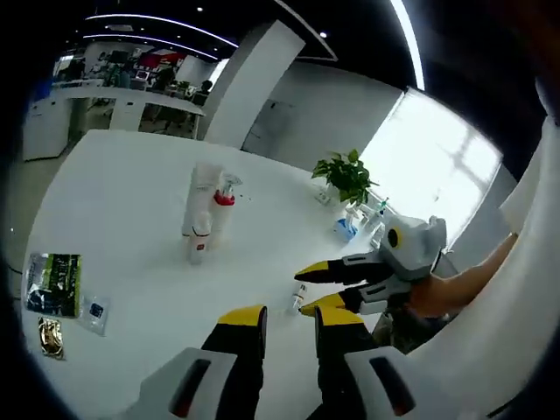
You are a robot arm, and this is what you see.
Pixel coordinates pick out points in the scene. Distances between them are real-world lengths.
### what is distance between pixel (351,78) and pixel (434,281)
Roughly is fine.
3.3 m.

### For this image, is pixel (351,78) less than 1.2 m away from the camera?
No.

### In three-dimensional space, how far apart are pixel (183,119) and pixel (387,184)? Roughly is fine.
3.4 m.

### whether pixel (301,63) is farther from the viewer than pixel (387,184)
Yes.

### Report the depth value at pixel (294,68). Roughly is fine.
2.8 m.

